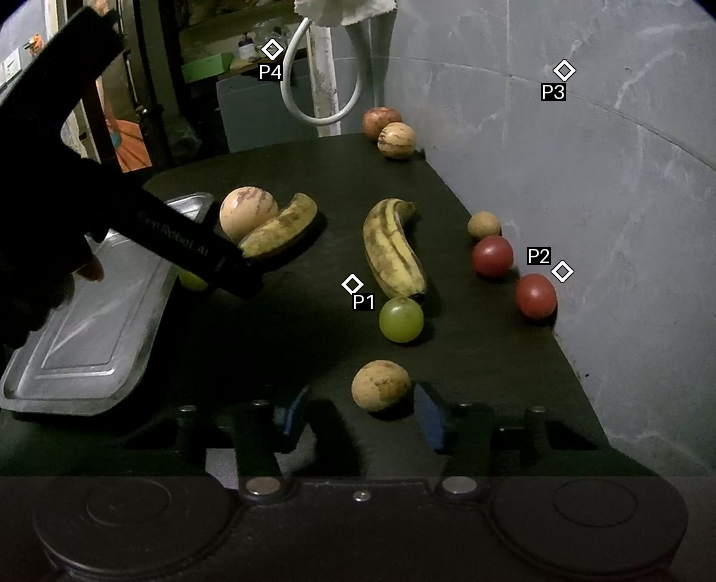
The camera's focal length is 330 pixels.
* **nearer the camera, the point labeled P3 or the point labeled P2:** the point labeled P3
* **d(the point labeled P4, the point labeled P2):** 205.5 cm
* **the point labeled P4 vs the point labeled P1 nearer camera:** the point labeled P1
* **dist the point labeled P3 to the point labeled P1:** 20.4 cm
